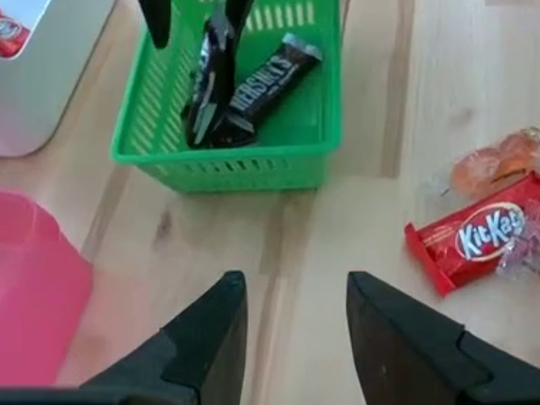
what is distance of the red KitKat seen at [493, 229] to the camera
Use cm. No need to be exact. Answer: ~22 cm
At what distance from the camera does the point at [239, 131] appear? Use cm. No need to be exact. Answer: ~27 cm
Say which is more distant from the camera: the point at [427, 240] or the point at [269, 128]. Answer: the point at [269, 128]
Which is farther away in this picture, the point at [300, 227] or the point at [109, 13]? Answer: the point at [109, 13]
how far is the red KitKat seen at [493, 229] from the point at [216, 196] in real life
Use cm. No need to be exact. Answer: ~15 cm
